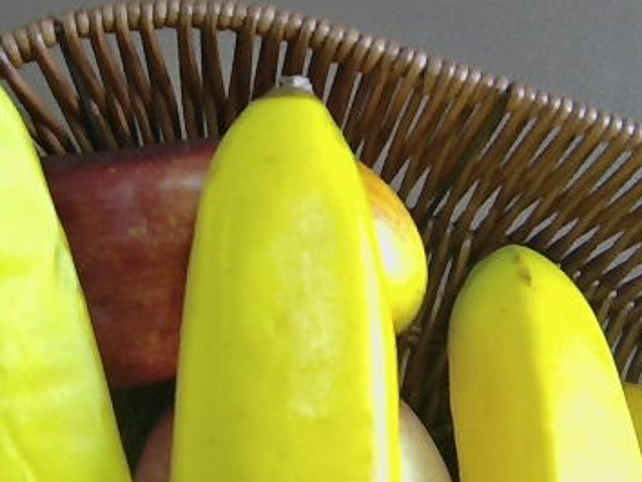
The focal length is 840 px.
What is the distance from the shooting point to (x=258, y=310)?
0.458 feet

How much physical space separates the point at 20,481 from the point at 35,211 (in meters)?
0.048

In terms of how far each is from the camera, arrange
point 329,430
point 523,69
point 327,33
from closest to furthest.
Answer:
1. point 329,430
2. point 327,33
3. point 523,69

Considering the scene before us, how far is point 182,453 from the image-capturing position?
0.454ft

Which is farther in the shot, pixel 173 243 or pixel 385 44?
pixel 385 44

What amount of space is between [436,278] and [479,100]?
0.057m

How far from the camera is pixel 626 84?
0.257m

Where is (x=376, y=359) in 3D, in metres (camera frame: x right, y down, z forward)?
(0.009, 0.020, 0.140)

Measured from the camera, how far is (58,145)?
0.216 metres

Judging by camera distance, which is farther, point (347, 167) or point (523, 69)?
point (523, 69)

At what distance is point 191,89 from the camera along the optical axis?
21.6 centimetres

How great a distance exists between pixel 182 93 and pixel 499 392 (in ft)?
0.356

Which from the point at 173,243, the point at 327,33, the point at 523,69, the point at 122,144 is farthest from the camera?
the point at 523,69

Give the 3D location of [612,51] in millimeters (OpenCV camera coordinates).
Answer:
(84, -55, 256)

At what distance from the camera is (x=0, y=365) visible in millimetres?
139

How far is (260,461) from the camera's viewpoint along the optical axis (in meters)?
0.131

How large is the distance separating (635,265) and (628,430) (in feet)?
0.221

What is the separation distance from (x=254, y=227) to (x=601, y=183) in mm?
113

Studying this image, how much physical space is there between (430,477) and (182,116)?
11.2cm

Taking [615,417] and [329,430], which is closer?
[329,430]

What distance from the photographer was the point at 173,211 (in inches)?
7.15

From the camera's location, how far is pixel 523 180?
0.225 m

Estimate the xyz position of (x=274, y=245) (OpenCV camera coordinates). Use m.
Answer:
(-0.008, 0.001, 0.144)
